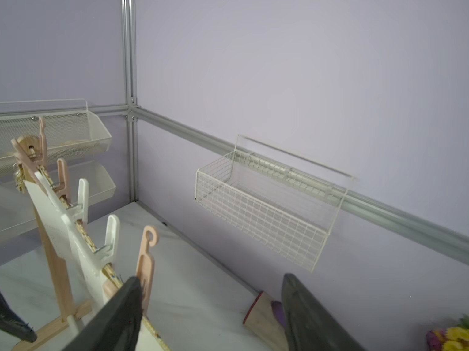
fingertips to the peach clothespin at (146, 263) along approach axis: 3.9 cm.
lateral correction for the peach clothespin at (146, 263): Left.
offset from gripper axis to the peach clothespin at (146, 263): Left: 4.5 cm, then down: 3.2 cm.
